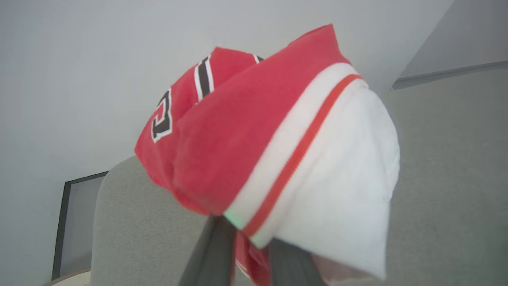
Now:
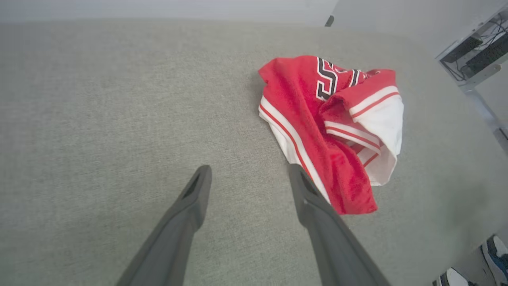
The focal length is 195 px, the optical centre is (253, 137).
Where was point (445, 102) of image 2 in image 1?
out of view
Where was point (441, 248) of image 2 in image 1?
out of view
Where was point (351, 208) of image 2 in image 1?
out of view
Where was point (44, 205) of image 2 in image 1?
out of view
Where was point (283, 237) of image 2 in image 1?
out of view
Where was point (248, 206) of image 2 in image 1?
out of view
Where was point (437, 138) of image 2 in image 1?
out of view
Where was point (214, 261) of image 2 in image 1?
out of view
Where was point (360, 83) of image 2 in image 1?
moved
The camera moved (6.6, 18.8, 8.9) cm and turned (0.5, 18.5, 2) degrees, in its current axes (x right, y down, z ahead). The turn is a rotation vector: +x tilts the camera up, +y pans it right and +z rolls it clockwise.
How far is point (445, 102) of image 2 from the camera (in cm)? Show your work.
In image 1: out of view, so can't triangulate
Depth by eye ≈ 38.9 cm
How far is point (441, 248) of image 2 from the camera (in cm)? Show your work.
In image 1: out of view, so can't triangulate
Depth by eye ≈ 24.3 cm
